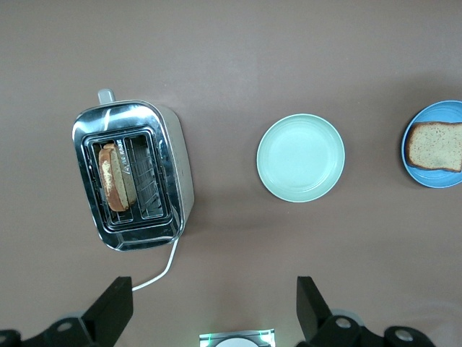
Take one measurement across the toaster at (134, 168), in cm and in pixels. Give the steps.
True span ≈ 24.5 cm
Endpoints: (120, 101), (152, 246)
Apparent span = √((152 − 120)² + (246 − 101)²) = 148 px
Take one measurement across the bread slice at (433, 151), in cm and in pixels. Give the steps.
True span ≈ 10.8 cm
Endpoints: (433, 121), (433, 169)
Apparent span = 169 − 121 = 48 px
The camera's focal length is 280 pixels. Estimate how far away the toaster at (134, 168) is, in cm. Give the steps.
Distance from the camera = focal length × true span ÷ apparent span = 280 × 24.5 ÷ 148 = 46.4 cm
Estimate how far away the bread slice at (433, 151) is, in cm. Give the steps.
Distance from the camera = focal length × true span ÷ apparent span = 280 × 10.8 ÷ 48 = 63.0 cm
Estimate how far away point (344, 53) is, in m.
0.602
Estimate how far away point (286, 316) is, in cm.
72.3
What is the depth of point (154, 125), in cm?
44.1
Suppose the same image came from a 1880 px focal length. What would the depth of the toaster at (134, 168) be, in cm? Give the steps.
Distance from the camera = focal length × true span ÷ apparent span = 1880 × 24.5 ÷ 148 = 311.2 cm
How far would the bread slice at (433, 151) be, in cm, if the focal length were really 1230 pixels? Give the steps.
Distance from the camera = focal length × true span ÷ apparent span = 1230 × 10.8 ÷ 48 = 276.8 cm
